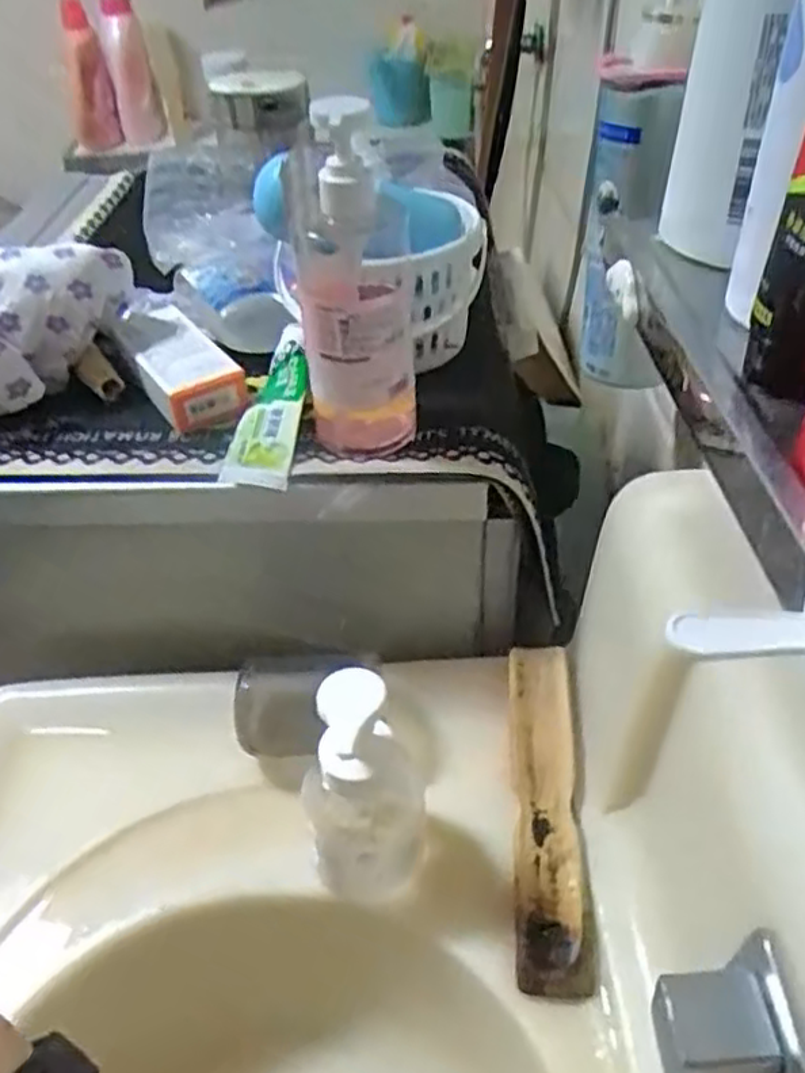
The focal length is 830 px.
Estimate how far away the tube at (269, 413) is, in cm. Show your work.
Endpoints: (291, 323), (254, 487)
Actual span ≈ 11.4 cm
Span in pixels = √((291 − 254)² + (487 − 323)²) = 168 px
Distance from the camera = focal length × actual span / span in pixels = 830 × 11.4 / 168 = 56.3 cm
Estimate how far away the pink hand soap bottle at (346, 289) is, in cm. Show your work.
Endpoints: (335, 100), (371, 455)
Actual span ≈ 20.7 cm
Span in pixels = √((371 − 335)² + (455 − 100)²) = 357 px
Distance from the camera = focal length × actual span / span in pixels = 830 × 20.7 / 357 = 48.1 cm
